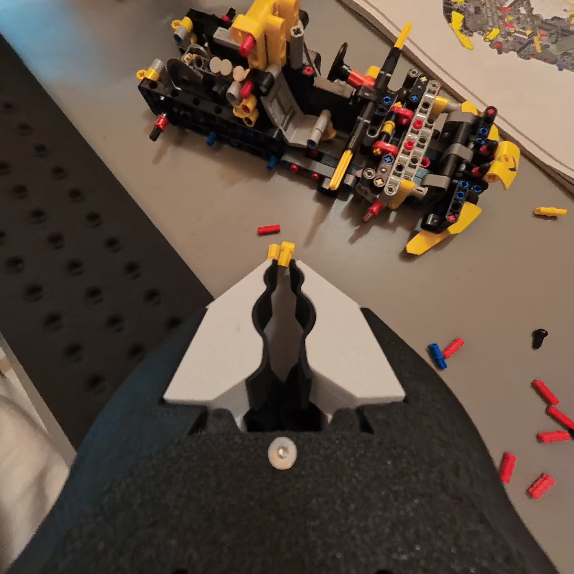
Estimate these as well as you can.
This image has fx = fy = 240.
Seen from the camera, the dark perforated board at pixel (62, 233) lies at a depth of 14.6 centimeters.
The spot at pixel (68, 205) is at a depth of 15.0 centimeters.
Seen from the camera, the spot at pixel (202, 64) lies at a depth of 15.5 centimeters.
The picture puts the spot at pixel (99, 440) at a depth of 5.5 centimeters.
The scene depth at the spot at pixel (563, 31) is 18.9 centimeters.
